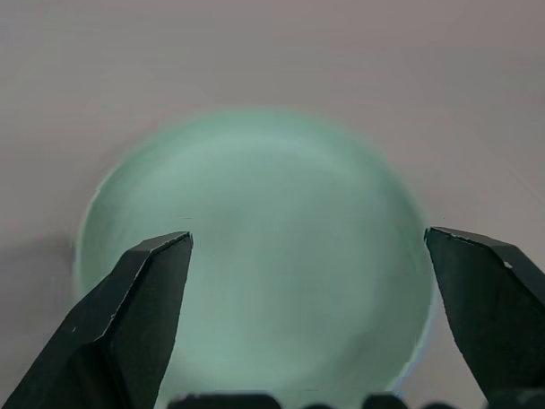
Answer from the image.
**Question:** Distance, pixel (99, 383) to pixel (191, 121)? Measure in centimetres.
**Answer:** 20.0

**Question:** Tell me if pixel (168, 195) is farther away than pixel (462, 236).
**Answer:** Yes

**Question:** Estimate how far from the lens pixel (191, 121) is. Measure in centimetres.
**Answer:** 23.8

